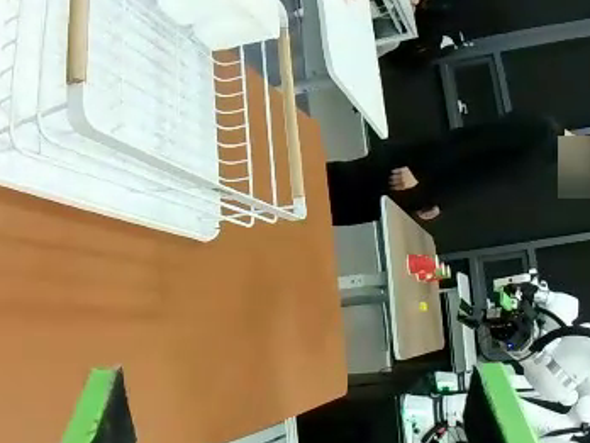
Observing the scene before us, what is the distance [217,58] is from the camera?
0.90m

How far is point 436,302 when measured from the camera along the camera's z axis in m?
2.85

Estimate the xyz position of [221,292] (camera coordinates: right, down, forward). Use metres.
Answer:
(-0.098, 0.094, 0.807)

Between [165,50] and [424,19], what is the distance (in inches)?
194.36

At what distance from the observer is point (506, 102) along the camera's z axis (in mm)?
5056

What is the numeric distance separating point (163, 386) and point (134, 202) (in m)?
0.20

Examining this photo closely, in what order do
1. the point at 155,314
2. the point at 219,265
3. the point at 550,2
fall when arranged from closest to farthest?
the point at 155,314, the point at 219,265, the point at 550,2

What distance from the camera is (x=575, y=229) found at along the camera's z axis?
459.3cm

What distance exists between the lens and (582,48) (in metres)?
4.81

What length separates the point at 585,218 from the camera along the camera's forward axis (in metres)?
4.57

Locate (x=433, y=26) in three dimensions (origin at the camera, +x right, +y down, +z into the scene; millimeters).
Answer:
(1237, -1737, 5215)

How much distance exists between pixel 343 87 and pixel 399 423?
118.5 cm

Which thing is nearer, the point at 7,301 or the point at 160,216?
the point at 7,301

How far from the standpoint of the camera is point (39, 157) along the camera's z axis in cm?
48.9

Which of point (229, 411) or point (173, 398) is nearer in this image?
point (173, 398)

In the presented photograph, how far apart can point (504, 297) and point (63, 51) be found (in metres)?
0.96

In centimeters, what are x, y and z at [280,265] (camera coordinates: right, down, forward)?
(-2.4, 7.3, 101.3)

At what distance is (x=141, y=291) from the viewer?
2.113 ft

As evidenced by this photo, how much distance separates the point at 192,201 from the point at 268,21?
0.797 ft

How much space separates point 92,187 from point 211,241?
0.795 feet

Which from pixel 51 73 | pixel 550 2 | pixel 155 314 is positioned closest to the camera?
pixel 51 73

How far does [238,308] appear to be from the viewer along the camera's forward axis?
0.85 metres

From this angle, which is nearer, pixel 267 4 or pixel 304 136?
pixel 267 4
